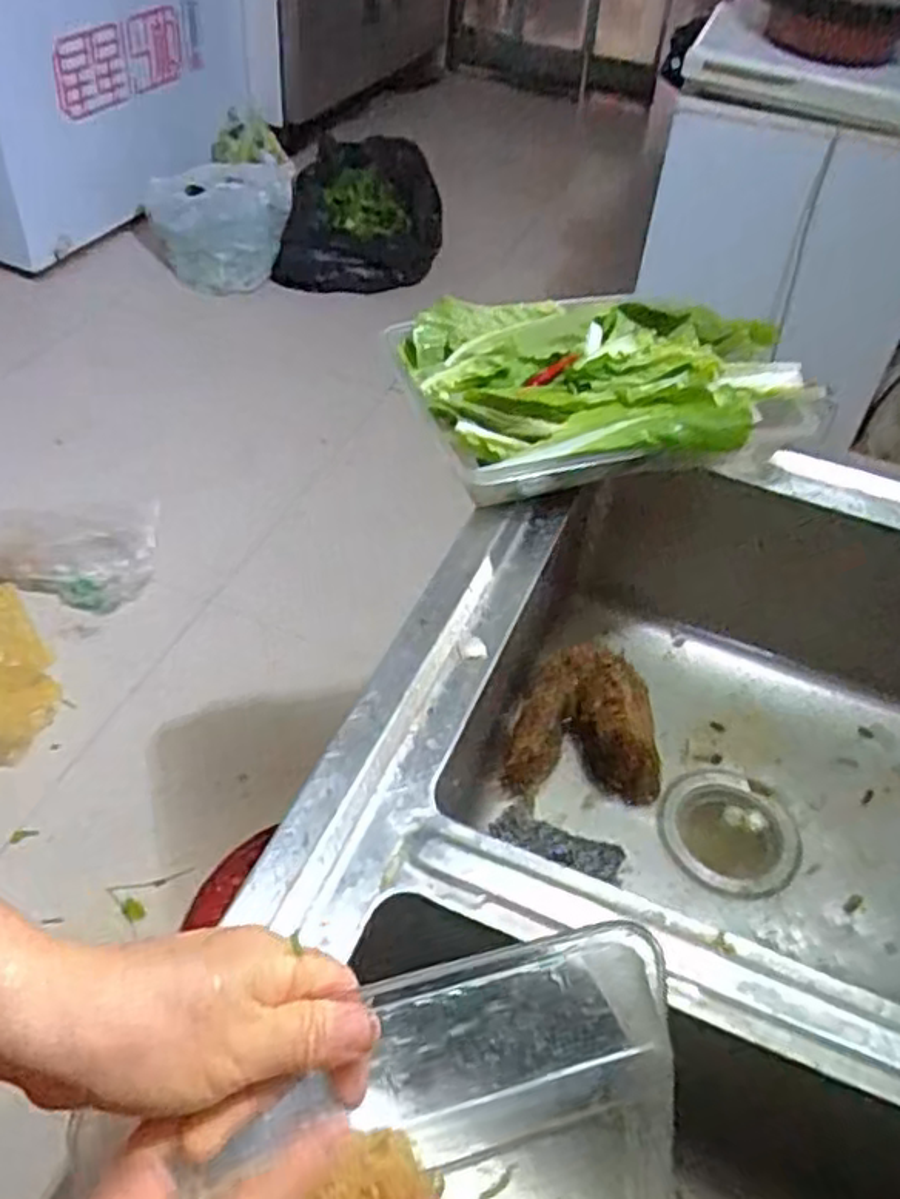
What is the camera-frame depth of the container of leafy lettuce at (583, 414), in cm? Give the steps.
Edges: (416, 400), (776, 334)
True span parallel to the image plane ≈ 30.1 cm
Apparent span = sqrt((776 - 416)^2 + (400 - 334)^2) = 366 px
Focal length ≈ 900 px
Distance = focal length * true span / apparent span = 900 * 30.1 / 366 = 74.0 cm
